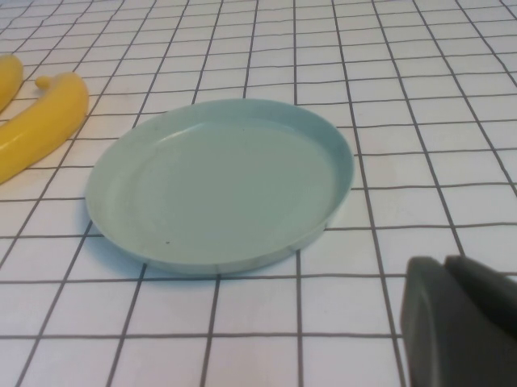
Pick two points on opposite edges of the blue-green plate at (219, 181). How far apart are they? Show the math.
True span ≈ 18.7 cm
Opposite edges: (86, 206), (353, 168)
Span in pixels = √((353 − 86)² + (206 − 168)²) = 270 px
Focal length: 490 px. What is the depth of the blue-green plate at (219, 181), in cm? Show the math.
Depth = focal length × true span ÷ span in pixels = 490 × 18.7 ÷ 270 = 33.9 cm
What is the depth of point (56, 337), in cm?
28.1
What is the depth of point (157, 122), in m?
0.407
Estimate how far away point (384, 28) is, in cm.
55.1
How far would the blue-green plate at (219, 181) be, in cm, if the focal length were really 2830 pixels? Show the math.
Depth = focal length × true span ÷ span in pixels = 2830 × 18.7 ÷ 270 = 196.0 cm
